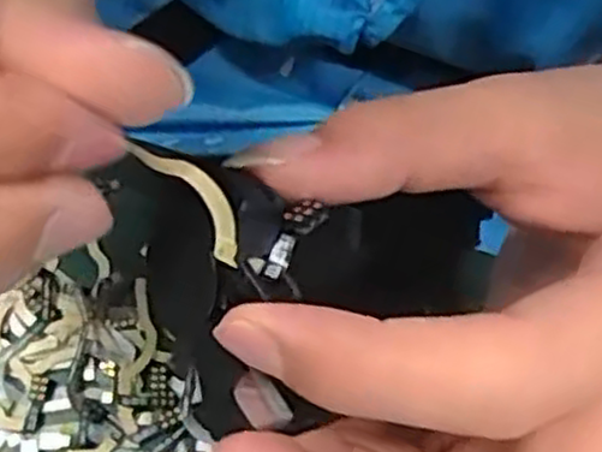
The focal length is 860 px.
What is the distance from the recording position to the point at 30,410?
0.266 m

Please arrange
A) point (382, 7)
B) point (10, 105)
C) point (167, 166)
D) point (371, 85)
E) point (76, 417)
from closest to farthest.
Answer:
point (10, 105), point (167, 166), point (76, 417), point (382, 7), point (371, 85)

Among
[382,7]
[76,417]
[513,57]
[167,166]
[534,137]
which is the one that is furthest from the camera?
[513,57]

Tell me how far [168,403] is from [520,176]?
146mm

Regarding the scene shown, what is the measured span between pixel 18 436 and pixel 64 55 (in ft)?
0.564

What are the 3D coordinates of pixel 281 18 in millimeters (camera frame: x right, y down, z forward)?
(-8, -84, 348)

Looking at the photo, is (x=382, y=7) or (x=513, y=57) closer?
(x=382, y=7)

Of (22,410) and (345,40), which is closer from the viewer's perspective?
(22,410)

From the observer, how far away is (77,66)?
4.93 inches

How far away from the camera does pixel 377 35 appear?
32.5cm

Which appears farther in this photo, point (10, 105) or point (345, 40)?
point (345, 40)

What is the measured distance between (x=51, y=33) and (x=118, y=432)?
0.542 ft

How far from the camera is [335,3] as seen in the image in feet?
1.068

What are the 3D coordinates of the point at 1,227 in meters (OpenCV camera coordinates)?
(-0.044, 0.000, 0.125)

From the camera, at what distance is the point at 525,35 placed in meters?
0.334

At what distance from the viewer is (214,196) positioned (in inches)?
5.62

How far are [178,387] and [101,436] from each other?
0.027 meters

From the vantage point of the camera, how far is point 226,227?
0.475 ft

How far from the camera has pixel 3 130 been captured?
0.396ft

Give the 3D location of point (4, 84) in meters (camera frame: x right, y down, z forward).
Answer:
(-0.042, -0.020, 0.121)

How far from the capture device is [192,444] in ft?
0.865

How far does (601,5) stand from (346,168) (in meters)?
0.185
